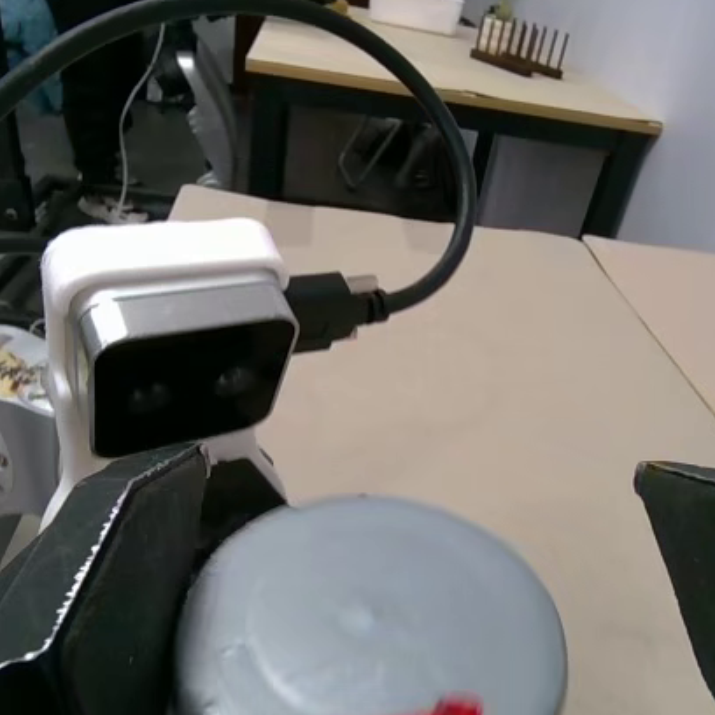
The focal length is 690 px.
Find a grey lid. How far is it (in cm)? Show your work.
Pixel: (353, 610)
Edge pixels: (190, 596), (562, 690)
Size in pixels = sqrt((562 - 190)**2 + (690 - 596)**2) = 384 px
Real size ~ 4.4 cm
Depth = focal length * real size / size in pixels = 690 * 4.4 / 384 = 7.9 cm
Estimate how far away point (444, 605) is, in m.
0.083
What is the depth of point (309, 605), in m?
0.081
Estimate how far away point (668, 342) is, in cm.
54.1
